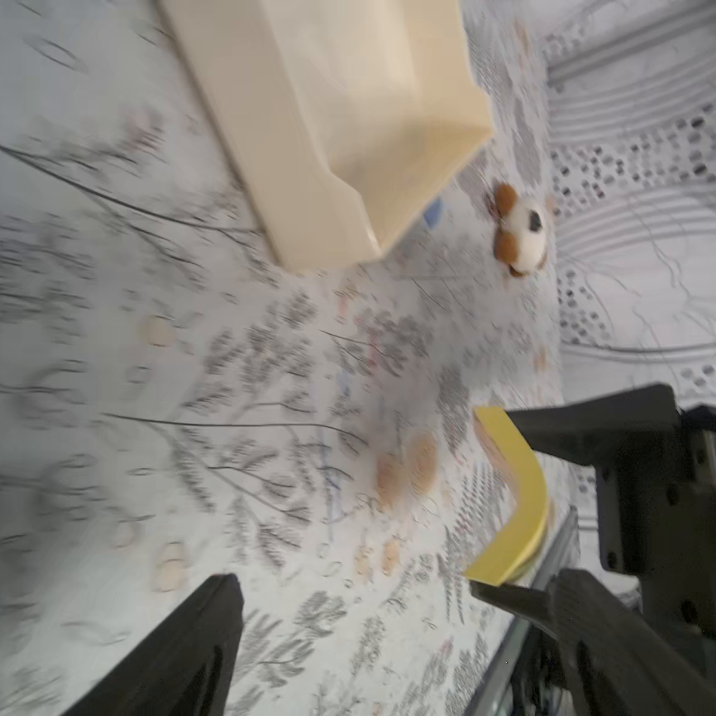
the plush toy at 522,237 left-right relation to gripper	Right.
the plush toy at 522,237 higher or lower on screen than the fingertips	Higher.
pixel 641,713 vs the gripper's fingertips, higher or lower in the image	Lower.
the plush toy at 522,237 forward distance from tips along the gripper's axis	349 millimeters.
